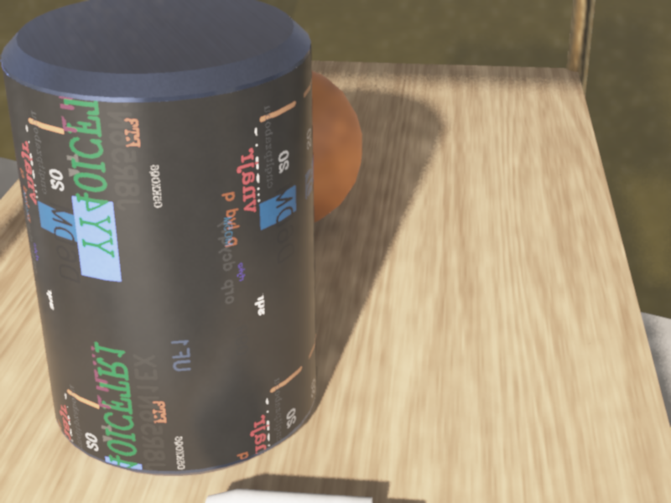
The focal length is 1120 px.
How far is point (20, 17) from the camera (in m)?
3.982
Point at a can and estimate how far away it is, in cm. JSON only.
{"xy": [169, 225], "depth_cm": 25.4}
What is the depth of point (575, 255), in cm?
39.9
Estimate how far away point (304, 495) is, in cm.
26.9
